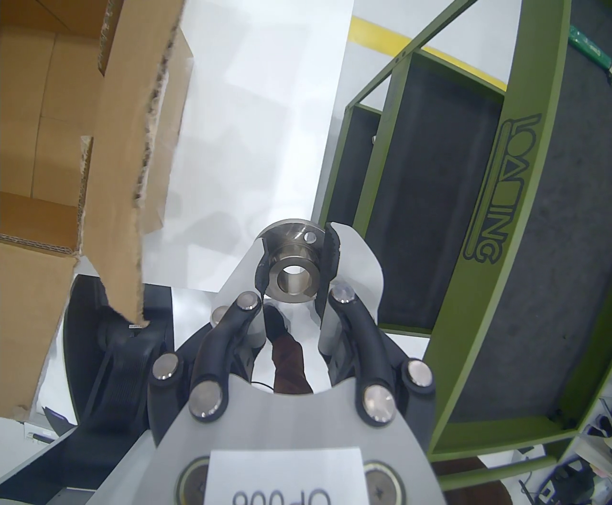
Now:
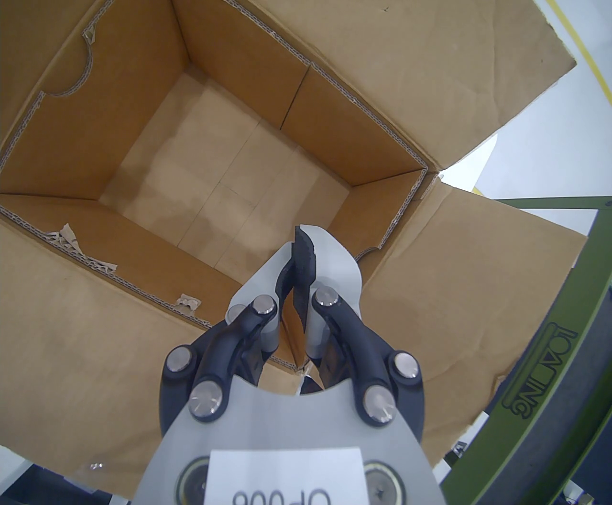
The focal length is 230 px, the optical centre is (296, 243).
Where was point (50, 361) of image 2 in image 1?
out of view
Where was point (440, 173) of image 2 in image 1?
out of view
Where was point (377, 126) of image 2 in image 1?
out of view
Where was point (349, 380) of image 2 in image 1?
on the gripper
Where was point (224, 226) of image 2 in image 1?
[52, 161]
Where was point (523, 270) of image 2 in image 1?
out of view
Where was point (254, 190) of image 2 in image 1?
[62, 111]
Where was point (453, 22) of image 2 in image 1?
out of view
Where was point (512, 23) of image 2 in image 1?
out of view
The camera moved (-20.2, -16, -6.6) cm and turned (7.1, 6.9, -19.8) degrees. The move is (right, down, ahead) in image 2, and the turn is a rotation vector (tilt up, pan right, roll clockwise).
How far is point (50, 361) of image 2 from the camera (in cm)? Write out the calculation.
In image 1: out of view, so can't triangulate
Estimated depth ≈ 13.4 cm
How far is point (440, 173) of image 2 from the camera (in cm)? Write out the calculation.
In image 1: out of view, so can't triangulate
Estimated depth ≈ 21.9 cm
